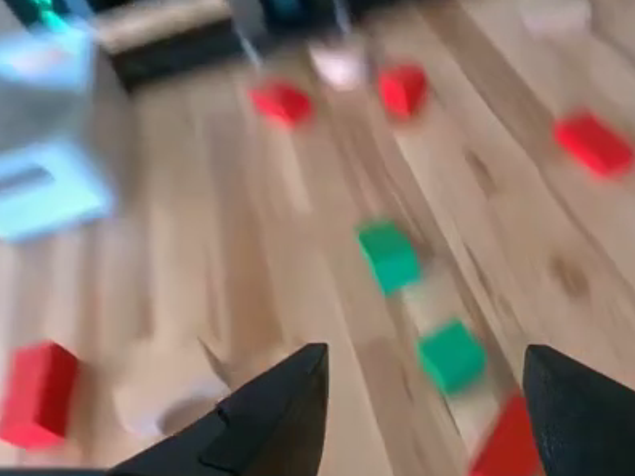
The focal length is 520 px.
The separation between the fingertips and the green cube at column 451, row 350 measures 0.20m.
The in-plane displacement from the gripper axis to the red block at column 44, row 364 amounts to 0.24m to the left and 0.11m down.
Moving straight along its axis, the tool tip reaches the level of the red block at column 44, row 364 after 0.21m.
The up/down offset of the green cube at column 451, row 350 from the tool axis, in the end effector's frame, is 0.09m down.
